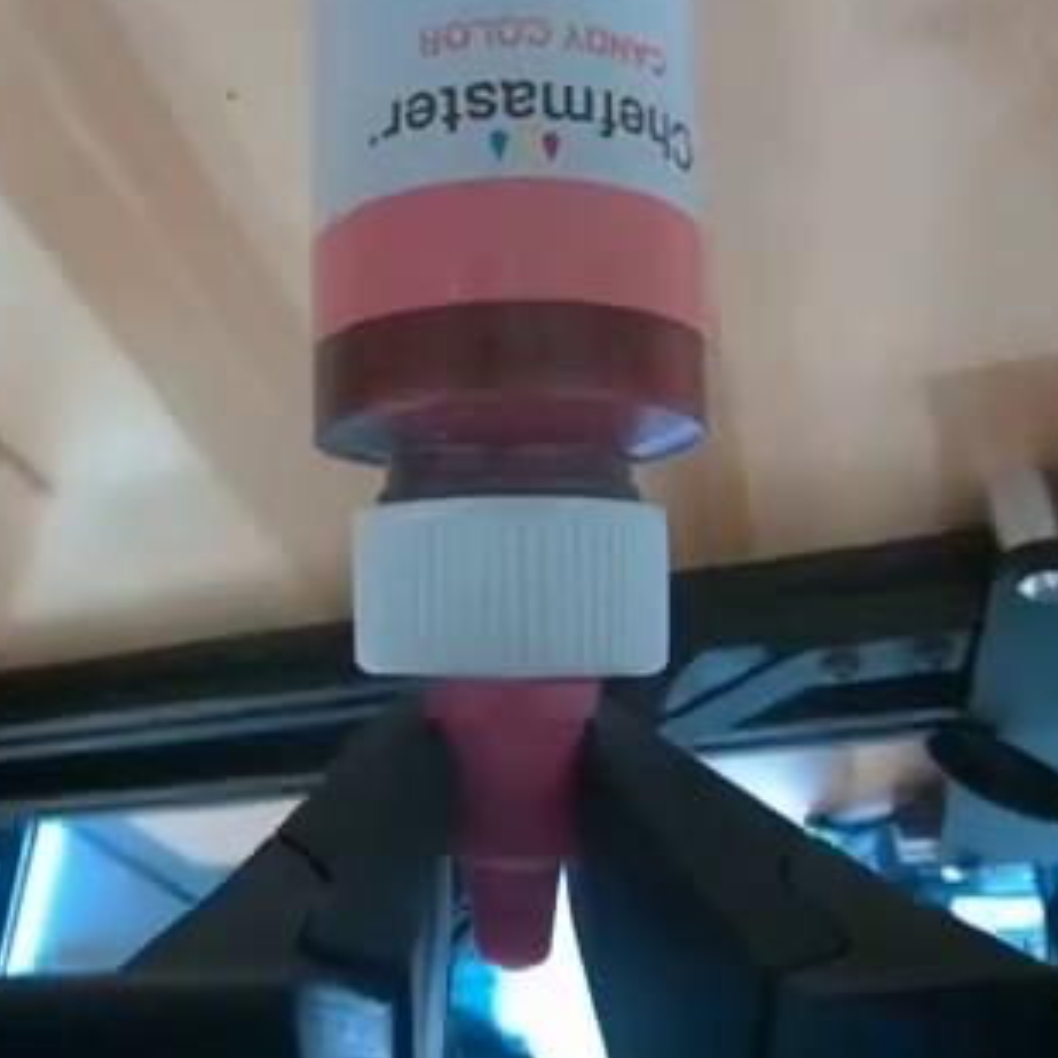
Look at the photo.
### Give me a length estimate for the white cap near x=510, y=592. Use inches.
1.0 inches

### I'm curious how wide the white cap near x=510, y=592 is. Use inches.
0.6 inches

### Find the distance between the red-and-white bottle near x=516, y=128 and the camera. Use inches.
3.5 inches

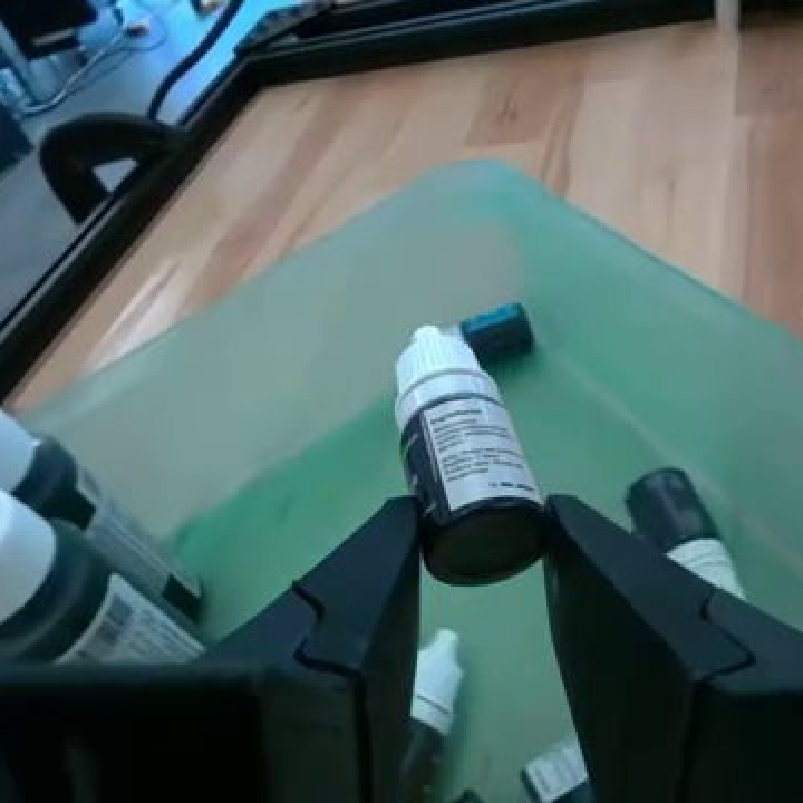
### I'm curious how wide the small food coloring bottle near x=460, y=456 is. Use inches.
0.7 inches

### Find the distance between the small food coloring bottle near x=460, y=456 and the camera. Use inches.
4.0 inches

